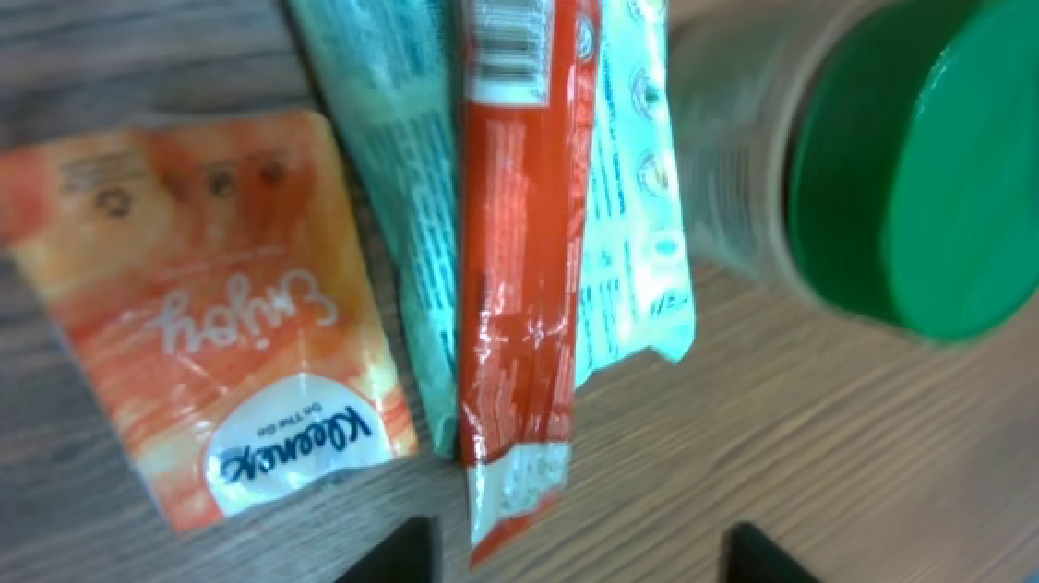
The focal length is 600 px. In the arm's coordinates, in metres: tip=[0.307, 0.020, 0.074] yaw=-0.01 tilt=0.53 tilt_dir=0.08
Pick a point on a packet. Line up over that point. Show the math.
Packet: at (178, 231)
Where the gripper would land: (472, 408)
Error right in the image ≈ -0.047 m
Error up in the image ≈ 0.045 m
Image right, in the arm's axes = (cos(yaw), sin(yaw)) = (cos(-0.01), sin(-0.01)) = (1.000, -0.010)
Image up, in the arm's axes = (-sin(yaw), cos(yaw)) = (0.010, 1.000)
Move = error right × image right + error up × image up = -0.047 × (1.000, -0.010) + 0.045 × (0.010, 1.000) = (-0.047, 0.045) m
Target = tip + move = (0.307, 0.020) + (-0.047, 0.045) = (0.260, 0.065) m
Length of the move = √((-0.047)² + 0.045²) = 0.065 m
Lined up before moving (within 0.02 m)? 0.065 ≥ 0.02, so no
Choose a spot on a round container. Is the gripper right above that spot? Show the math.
Round container: at (892, 126)
Where the gripper would land: (472, 408)
Error right in the image ≈ 0.058 m
Error up in the image ≈ 0.062 m
Image right, in the arm's axes = (cos(yaw), sin(yaw)) = (cos(-0.01), sin(-0.01)) = (1.000, -0.010)
Image up, in the arm's axes = (-sin(yaw), cos(yaw)) = (0.010, 1.000)
Move = error right × image right + error up × image up = 0.058 × (1.000, -0.010) + 0.062 × (0.010, 1.000) = (0.059, 0.061) m
Target = tip + move = (0.307, 0.020) + (0.059, 0.061) = (0.366, 0.081) m
Length of the move = √(0.059² + 0.061²) = 0.085 m
Lined up (within 0.02 m)? 0.085 ≥ 0.02, so no
